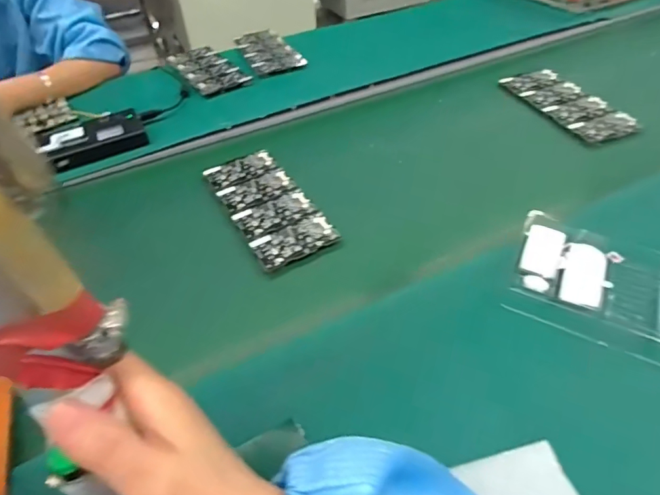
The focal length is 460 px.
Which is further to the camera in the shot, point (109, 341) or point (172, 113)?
point (172, 113)

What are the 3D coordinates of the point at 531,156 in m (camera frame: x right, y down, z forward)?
(0.304, -0.139, 0.685)

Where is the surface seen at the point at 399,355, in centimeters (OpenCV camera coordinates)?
(7.8, 12.0, 52.8)

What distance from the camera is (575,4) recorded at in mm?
998

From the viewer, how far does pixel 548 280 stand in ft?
1.557

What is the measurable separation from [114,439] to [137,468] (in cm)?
1.5

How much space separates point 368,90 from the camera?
2.648 ft

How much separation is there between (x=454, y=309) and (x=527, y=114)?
389 mm

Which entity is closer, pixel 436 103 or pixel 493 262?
pixel 493 262

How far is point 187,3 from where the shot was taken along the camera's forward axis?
7.296ft

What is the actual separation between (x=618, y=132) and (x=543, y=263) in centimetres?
34.4

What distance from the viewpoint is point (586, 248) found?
48.9cm

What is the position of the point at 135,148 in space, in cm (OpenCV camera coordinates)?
(-30.5, -15.7, 70.3)

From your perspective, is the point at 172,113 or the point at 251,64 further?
the point at 251,64

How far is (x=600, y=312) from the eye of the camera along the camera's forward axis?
44.8cm

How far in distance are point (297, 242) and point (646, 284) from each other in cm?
36.8

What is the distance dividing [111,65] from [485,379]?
0.882 m

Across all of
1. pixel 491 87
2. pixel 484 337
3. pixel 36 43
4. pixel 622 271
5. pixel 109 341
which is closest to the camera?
pixel 109 341

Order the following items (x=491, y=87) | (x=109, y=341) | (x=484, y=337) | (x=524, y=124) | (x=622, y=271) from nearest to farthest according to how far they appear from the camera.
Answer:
(x=109, y=341) < (x=622, y=271) < (x=484, y=337) < (x=524, y=124) < (x=491, y=87)

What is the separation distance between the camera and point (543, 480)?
348 mm

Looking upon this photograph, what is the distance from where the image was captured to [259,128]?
72.7 centimetres

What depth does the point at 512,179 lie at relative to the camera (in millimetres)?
669
